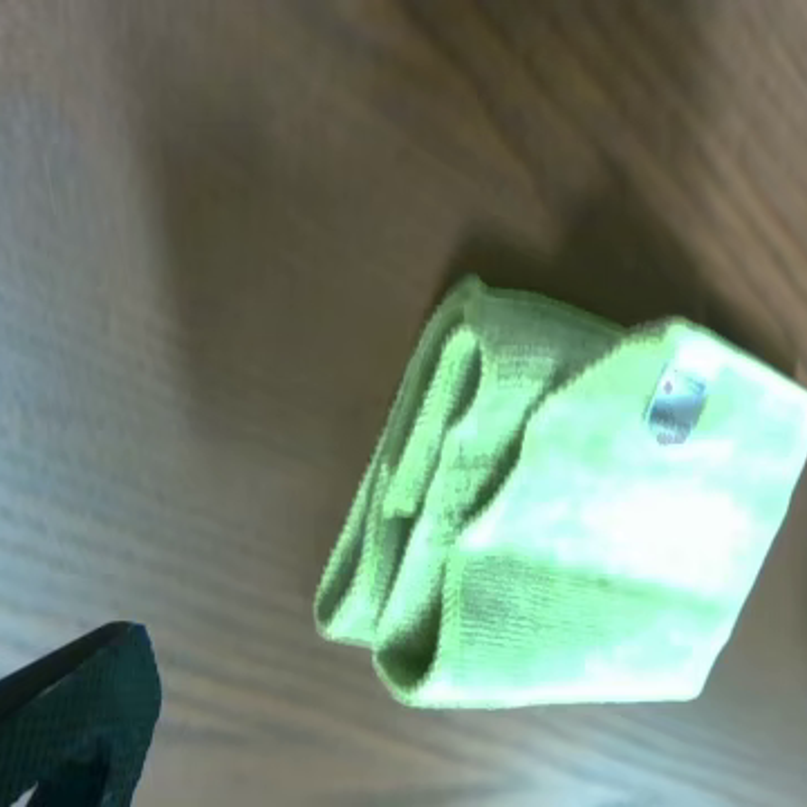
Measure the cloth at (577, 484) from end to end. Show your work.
True size ≈ 11.1 cm
Opposite edges: (487, 707), (642, 327)
Size in pixels = √((642 - 487)² + (707 - 327)²) = 410 px
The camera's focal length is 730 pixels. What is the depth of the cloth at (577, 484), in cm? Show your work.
Depth = focal length · true size / size in pixels = 730 · 11.1 / 410 = 19.8 cm
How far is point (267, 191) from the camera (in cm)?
17.7
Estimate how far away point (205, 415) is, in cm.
18.5
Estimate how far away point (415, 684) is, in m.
0.19
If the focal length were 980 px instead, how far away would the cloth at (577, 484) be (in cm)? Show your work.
Depth = focal length · true size / size in pixels = 980 · 11.1 / 410 = 26.5 cm
